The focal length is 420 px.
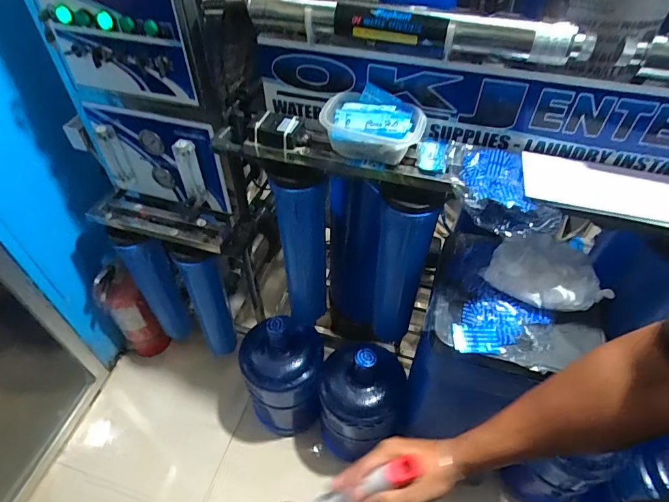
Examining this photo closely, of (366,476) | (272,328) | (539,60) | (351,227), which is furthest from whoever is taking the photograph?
(272,328)

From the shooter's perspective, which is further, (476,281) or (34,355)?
(34,355)

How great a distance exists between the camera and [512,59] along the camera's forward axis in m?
0.654

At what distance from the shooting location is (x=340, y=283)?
4.443 ft

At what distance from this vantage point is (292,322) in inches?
51.40

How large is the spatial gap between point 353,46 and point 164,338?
1255 mm

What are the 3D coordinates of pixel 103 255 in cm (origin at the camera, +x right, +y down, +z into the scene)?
(-73.2, 1.5, 133.5)

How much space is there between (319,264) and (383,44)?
555 mm

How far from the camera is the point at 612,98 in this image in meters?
0.659

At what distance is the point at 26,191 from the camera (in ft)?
3.636

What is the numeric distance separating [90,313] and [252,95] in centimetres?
87.3

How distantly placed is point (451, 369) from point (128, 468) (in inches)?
46.46

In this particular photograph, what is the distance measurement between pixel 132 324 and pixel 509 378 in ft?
3.948

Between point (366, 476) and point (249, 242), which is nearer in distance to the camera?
point (366, 476)

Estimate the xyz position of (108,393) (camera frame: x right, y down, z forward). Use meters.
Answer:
(-0.840, 0.530, 1.567)

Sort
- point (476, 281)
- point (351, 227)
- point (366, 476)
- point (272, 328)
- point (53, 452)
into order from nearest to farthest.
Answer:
1. point (366, 476)
2. point (476, 281)
3. point (351, 227)
4. point (272, 328)
5. point (53, 452)

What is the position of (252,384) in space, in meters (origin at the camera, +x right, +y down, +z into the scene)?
(-0.237, 0.386, 1.221)

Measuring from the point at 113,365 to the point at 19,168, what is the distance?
762mm

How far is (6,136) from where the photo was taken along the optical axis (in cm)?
103.1

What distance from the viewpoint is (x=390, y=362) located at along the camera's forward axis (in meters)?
1.205

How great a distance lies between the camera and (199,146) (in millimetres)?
974

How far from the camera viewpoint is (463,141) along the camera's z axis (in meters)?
0.792

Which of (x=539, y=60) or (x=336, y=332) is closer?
(x=539, y=60)
